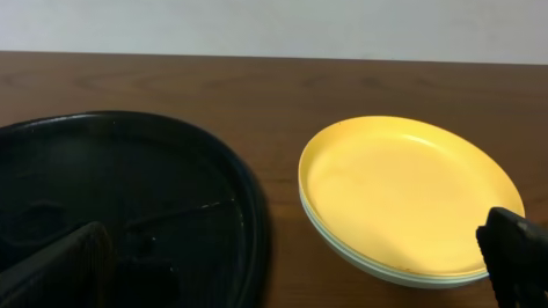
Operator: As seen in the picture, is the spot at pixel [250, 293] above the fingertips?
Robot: No.
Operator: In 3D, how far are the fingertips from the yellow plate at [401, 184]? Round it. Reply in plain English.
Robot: Close to 11 inches.
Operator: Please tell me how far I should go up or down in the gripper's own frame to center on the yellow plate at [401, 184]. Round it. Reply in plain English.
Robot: It's 5 inches down.
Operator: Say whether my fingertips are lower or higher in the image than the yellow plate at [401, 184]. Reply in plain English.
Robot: The fingertips are lower in the image.
